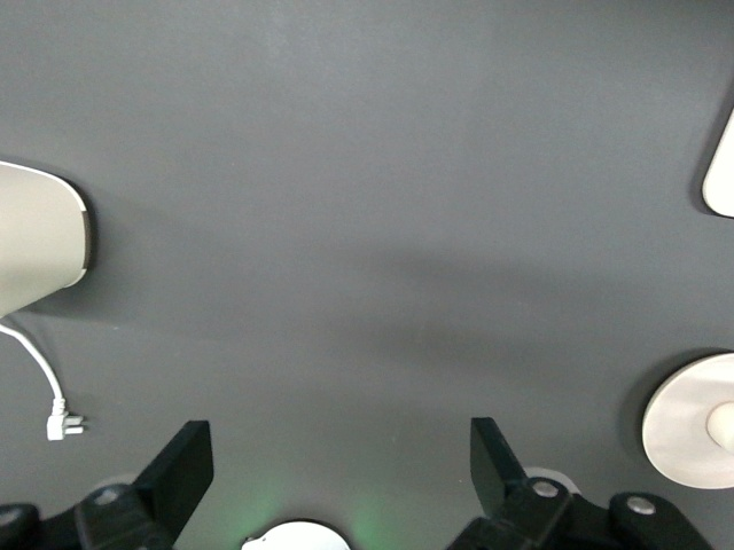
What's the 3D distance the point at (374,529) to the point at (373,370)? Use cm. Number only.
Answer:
26.9
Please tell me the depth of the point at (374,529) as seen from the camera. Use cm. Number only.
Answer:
65.3
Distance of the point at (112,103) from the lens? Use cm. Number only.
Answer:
47.1
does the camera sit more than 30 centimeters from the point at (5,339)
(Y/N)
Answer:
Y.
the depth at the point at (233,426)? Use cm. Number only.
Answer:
60.1
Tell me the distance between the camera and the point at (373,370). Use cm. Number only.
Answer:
56.7
